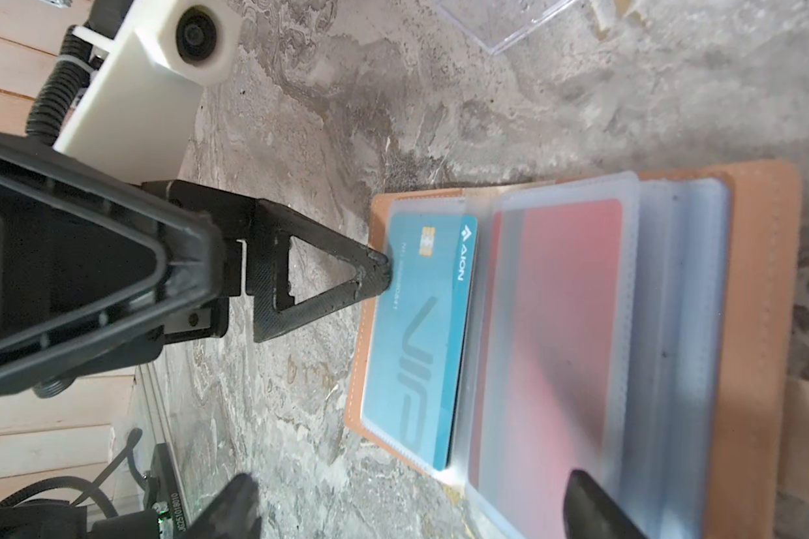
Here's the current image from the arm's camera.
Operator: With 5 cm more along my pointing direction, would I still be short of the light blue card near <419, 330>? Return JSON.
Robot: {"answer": true}
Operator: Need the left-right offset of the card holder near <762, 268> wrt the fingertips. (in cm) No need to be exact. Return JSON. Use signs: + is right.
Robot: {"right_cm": 8}
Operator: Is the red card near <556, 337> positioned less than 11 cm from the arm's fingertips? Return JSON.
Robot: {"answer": true}
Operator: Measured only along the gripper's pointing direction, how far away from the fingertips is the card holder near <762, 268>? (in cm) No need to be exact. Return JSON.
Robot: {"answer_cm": 2}
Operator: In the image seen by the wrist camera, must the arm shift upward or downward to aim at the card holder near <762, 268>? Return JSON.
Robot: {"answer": "up"}
